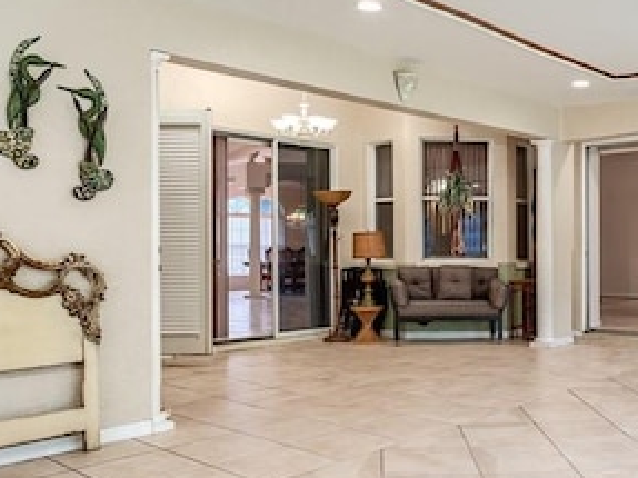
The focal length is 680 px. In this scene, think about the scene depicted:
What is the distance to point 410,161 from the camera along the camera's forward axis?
28.5 ft

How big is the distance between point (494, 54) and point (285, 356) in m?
3.77

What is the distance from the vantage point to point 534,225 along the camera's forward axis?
784 centimetres

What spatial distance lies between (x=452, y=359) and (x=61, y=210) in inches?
161

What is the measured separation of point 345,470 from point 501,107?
4676mm

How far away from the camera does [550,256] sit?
7501mm

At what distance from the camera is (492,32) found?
16.4 ft

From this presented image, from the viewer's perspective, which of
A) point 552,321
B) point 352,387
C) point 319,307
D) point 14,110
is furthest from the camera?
point 319,307

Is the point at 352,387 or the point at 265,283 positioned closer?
the point at 352,387

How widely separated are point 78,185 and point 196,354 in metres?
3.69

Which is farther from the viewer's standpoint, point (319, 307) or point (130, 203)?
point (319, 307)

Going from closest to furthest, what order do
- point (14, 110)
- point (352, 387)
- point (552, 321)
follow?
point (14, 110), point (352, 387), point (552, 321)

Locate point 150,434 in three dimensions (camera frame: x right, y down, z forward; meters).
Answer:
(-0.99, 1.20, 4.38)

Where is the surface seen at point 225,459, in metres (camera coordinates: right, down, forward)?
(-0.47, 1.19, 3.81)

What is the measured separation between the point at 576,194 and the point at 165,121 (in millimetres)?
4896

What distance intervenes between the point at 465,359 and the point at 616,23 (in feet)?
11.7

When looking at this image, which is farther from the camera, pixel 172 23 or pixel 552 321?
pixel 552 321

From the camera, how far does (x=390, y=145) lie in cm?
901

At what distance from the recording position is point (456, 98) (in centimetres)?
650

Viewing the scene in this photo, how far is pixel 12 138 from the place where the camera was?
3978 mm

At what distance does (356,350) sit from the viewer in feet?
25.3

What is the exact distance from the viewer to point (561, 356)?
6.69 m

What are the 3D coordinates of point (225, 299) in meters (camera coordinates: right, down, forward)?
(-1.03, 0.72, 8.31)
